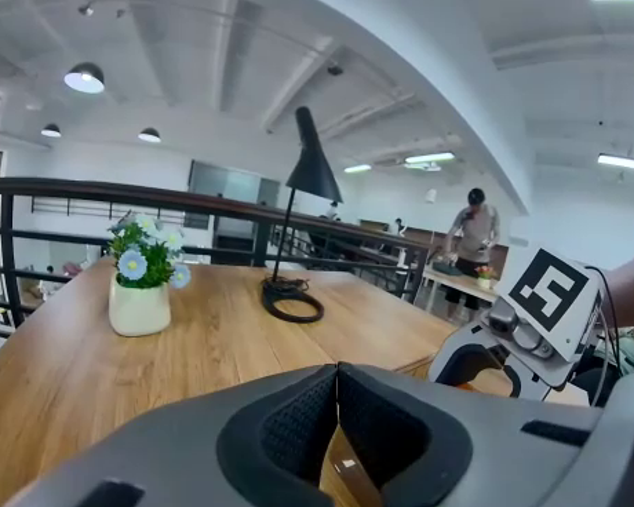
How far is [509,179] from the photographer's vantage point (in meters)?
2.035

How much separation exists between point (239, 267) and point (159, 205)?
0.418 metres

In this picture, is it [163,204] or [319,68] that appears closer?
[163,204]

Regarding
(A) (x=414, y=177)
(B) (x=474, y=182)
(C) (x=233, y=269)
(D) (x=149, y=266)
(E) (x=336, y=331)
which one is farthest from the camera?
(A) (x=414, y=177)

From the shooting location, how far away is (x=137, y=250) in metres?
0.243

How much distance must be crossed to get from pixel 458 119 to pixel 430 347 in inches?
76.68

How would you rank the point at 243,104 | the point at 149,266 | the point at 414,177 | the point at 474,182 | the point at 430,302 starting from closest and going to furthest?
the point at 149,266
the point at 430,302
the point at 474,182
the point at 243,104
the point at 414,177

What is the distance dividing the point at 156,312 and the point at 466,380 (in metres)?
0.442

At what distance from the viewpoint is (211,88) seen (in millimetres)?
3789

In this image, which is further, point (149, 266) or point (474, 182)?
point (474, 182)

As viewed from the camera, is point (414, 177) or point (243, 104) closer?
point (243, 104)

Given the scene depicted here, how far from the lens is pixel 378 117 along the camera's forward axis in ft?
12.160

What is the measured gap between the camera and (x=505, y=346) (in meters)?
0.144

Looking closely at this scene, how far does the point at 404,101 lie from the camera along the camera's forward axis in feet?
9.330

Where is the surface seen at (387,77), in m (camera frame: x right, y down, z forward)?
(0.993, -2.595, 2.452)

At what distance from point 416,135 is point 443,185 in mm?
1445

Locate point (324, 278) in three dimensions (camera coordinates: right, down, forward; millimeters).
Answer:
(30, 101, 823)

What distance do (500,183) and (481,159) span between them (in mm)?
801

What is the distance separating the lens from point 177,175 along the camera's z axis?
16.579ft

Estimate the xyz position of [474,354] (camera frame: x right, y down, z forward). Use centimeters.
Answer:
(16.4, 10.6, 17.2)

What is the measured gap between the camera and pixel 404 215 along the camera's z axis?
5337mm

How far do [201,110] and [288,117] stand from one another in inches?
96.09

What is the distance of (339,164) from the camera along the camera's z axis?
5.905m
